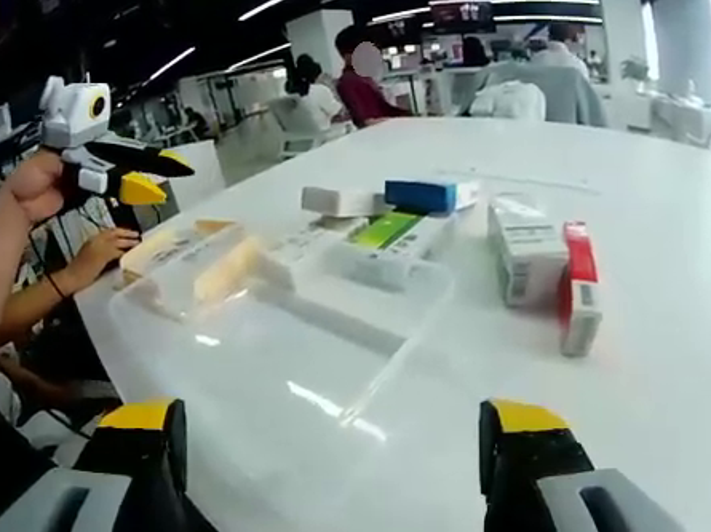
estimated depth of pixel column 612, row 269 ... 276mm
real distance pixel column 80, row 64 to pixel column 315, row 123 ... 1985mm
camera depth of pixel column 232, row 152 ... 4572mm
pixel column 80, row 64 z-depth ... 543mm
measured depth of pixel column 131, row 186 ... 259mm
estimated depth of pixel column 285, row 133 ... 2643mm
